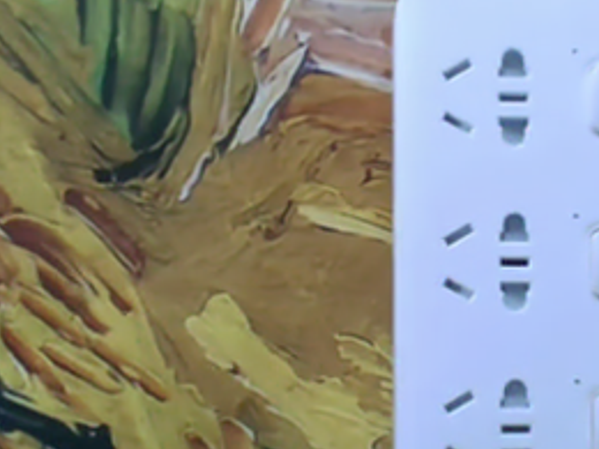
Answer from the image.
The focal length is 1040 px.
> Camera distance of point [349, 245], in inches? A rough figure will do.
11 inches
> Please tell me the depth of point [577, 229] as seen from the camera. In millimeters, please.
254 millimeters
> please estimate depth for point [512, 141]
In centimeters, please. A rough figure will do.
26 centimeters
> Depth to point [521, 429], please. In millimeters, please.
253 millimeters
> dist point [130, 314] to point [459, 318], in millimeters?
90 millimeters
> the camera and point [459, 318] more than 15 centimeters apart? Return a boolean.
true
